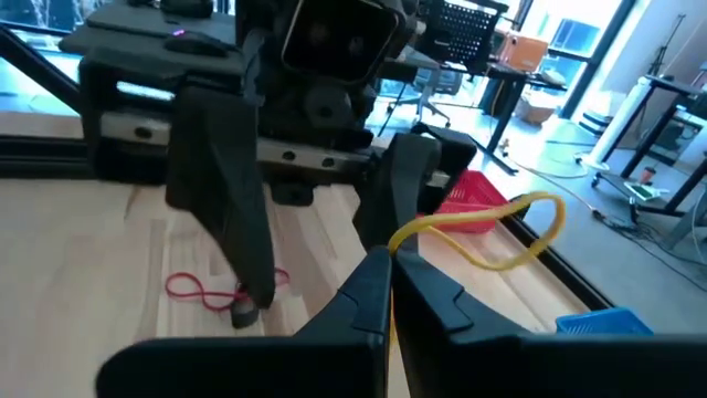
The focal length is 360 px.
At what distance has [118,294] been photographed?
1.055 feet

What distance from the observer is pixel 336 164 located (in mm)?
184

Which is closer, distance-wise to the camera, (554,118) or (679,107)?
(679,107)

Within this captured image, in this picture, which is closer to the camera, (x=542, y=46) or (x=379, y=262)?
(x=379, y=262)

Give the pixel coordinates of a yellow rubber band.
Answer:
[493, 239]

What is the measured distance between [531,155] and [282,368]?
3968 millimetres

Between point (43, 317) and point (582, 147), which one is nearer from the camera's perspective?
point (43, 317)

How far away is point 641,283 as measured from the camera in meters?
2.105

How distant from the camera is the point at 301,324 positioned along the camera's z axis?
341mm

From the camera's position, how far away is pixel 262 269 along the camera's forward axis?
0.110 m

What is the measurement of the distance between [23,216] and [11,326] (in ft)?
0.485

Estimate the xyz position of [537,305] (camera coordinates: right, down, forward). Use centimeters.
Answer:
(22.0, 13.2, 44.2)

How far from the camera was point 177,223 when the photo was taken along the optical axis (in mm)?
416

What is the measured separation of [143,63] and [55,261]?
0.312m

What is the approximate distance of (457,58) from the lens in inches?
86.99

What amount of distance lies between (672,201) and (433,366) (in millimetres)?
3717

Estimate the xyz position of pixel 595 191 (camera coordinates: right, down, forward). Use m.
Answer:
(2.081, -0.064, 3.140)

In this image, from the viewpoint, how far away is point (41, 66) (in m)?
0.370

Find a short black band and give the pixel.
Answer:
[244,315]
